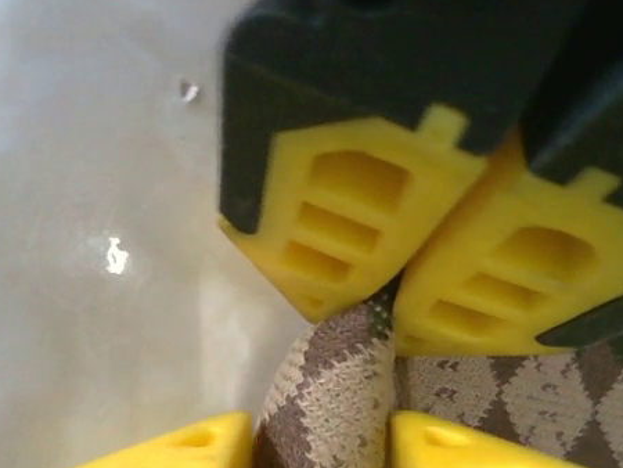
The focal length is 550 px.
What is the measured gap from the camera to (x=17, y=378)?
90 mm

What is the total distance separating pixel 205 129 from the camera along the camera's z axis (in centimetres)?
11.0

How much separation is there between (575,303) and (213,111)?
77mm

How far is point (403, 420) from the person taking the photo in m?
0.08

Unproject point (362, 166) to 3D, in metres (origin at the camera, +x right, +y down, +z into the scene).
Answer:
(0.005, -0.007, 0.059)

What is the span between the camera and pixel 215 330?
0.341 feet

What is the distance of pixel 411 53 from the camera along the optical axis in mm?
43

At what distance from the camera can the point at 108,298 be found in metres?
0.10

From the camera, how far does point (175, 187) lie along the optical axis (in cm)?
10.5

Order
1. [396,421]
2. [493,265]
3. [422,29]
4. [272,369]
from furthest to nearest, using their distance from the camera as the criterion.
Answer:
1. [272,369]
2. [396,421]
3. [493,265]
4. [422,29]

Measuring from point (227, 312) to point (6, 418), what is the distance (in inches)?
1.59

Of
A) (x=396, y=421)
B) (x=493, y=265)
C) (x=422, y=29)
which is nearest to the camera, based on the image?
(x=422, y=29)

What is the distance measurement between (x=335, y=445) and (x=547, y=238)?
4.0 cm

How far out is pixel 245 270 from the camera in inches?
4.26

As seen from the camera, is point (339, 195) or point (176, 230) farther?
point (176, 230)

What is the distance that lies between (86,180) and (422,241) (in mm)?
65

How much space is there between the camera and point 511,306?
0.228ft

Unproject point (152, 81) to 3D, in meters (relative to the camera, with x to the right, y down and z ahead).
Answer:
(-0.031, -0.030, 0.107)

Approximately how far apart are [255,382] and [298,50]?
7.5cm

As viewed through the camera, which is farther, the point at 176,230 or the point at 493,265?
the point at 176,230

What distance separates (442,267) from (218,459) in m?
0.04

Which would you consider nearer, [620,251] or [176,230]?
[620,251]

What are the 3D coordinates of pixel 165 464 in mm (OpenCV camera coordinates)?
(-19, 30, 72)
